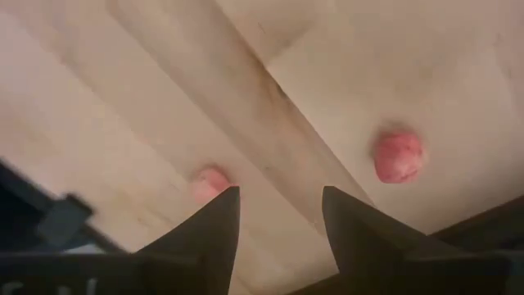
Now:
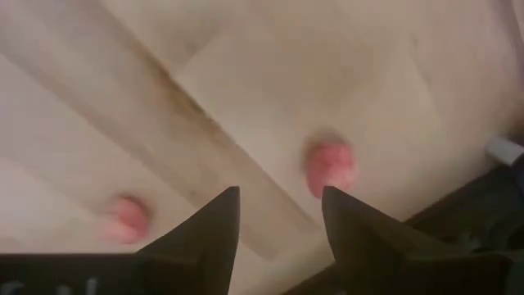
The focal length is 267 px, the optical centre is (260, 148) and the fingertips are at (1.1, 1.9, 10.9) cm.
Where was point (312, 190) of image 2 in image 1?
[378, 174]
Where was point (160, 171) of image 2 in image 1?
[243, 146]
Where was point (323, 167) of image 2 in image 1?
[392, 153]
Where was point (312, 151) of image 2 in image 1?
[382, 138]
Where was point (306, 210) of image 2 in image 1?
[368, 193]
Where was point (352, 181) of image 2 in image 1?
[419, 168]
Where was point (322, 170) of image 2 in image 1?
[391, 156]
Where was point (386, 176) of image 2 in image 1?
[457, 168]
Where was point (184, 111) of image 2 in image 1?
[271, 96]
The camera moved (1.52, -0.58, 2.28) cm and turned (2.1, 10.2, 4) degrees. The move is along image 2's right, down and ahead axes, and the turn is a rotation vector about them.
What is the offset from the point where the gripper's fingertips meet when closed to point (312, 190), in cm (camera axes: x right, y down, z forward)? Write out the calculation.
Match in image 1: (378, 174)
Lens distortion: small, but the point shifts too little to triangulate reliably
Depth by eye ~ 16.8 cm
Right of the camera = (x - centre x) * depth / focal length = (312 - 260) * 16.8 / 267 = 3.3 cm
Down from the camera = (y - centre y) * depth / focal length = (190 - 148) * 16.8 / 267 = 2.6 cm
Offset = (right, down, depth) - fingertips = (3.3, 2.6, 16.8) - (1.1, 1.9, 10.9) = (2.2, 0.7, 5.9) cm
Between the fingers? no
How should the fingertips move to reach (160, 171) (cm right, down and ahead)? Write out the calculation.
Match in image 1: (243, 146)
Lens distortion: small
Corrected for the turn = (243, 146) rotated by (-2.1, -10.2, -4) degrees = (194, 159)
Shift in x = 194 - 160 = 34 px
Pixels from centre = 194 - 260 = -66 px
Depth = (focal length * move right - pixels from centre * move ahead) / shift = (267 * 1.52 - (-66) * 2.28) / 34 = (405.84 - (-150.48)) / 34 = 556.32 / 34 = 16.4 cm
Right of the camera = (x - centre x) * depth / focal length = (160 - 260) * 16.4 / 267 = -6.1 cm
Down from the camera = (y - centre y) * depth / focal length = (171 - 148) * 16.4 / 267 = 1.4 cm
Offset = (right, down, depth) - fingertips = (-6.1, 1.4, 16.4) - (1.1, 1.9, 10.9) = (-7.2, -0.5, 5.5) cm
Between the fingers? no
